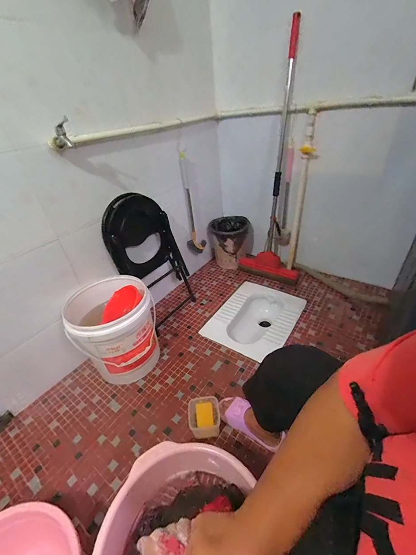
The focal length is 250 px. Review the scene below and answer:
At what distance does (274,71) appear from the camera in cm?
109.8

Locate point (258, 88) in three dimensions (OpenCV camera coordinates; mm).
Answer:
(256, -962, 1273)

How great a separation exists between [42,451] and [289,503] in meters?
0.931

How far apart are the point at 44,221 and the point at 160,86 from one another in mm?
758

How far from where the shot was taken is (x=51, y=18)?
70.1 cm

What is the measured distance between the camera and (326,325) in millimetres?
1188

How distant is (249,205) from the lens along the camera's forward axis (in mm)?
1503

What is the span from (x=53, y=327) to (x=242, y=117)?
1279mm

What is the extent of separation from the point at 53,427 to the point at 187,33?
65.87 inches

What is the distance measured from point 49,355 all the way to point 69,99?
37.76 inches

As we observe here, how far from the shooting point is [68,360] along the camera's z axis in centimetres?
110.0

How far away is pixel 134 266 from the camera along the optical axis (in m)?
1.144

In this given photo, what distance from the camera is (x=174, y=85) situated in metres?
1.081

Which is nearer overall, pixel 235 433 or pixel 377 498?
pixel 377 498

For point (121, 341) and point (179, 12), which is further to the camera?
point (179, 12)

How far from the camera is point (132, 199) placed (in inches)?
42.56

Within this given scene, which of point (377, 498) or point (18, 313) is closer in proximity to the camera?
point (377, 498)

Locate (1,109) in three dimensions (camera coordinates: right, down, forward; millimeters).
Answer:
(-567, -461, 681)

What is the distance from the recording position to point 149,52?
98.9cm

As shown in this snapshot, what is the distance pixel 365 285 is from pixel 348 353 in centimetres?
47.4

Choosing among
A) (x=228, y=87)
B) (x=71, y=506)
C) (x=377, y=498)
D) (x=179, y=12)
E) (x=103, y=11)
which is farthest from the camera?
(x=228, y=87)

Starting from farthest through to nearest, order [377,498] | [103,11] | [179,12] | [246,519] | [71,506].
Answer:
[179,12] → [103,11] → [71,506] → [246,519] → [377,498]

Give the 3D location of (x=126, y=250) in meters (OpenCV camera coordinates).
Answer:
(-0.365, -0.120, 1.116)
